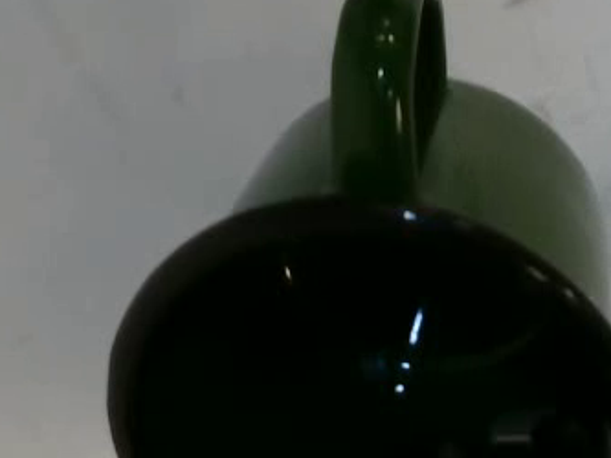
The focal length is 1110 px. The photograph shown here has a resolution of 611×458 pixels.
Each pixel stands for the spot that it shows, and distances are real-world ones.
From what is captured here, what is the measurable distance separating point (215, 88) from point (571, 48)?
0.320 ft

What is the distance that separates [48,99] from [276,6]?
2.85 inches

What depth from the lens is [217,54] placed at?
308 millimetres

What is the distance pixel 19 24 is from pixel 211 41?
0.195ft

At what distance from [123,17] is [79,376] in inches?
4.01

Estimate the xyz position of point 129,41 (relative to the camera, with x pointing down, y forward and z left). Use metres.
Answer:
(-0.053, 0.317, 0.049)

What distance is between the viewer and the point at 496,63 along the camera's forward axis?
28.2cm

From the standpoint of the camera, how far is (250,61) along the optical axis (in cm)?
30.5

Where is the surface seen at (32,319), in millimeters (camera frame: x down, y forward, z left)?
(26, 325, 77)

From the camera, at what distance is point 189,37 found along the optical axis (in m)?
0.31

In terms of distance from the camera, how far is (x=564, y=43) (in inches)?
10.89

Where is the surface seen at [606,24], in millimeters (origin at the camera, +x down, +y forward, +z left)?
(-52, 273, -75)

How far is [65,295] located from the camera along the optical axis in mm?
322

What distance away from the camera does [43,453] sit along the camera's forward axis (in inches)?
12.74

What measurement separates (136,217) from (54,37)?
2.26 inches

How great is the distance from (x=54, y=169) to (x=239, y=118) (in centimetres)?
5.7

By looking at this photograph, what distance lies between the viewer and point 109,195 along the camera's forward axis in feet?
1.04

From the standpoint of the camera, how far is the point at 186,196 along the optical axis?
1.018 feet
